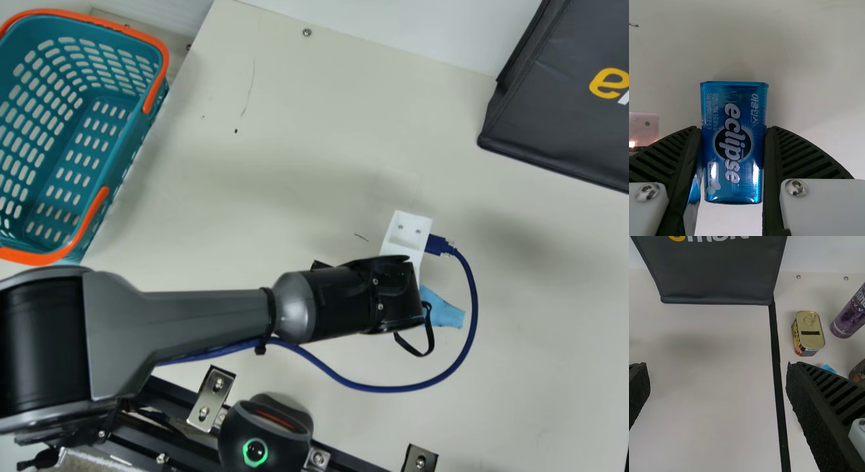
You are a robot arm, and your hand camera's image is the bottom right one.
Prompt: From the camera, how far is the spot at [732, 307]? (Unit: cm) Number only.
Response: 54

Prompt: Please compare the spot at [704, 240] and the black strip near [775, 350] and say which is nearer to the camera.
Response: spot at [704, 240]

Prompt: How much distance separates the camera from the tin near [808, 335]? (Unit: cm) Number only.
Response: 47

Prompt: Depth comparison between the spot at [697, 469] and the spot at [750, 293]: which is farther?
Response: spot at [750, 293]

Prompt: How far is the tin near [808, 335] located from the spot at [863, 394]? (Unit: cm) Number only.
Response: 40

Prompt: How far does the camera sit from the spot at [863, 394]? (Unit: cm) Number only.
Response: 8

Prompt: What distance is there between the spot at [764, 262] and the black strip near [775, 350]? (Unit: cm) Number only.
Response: 20

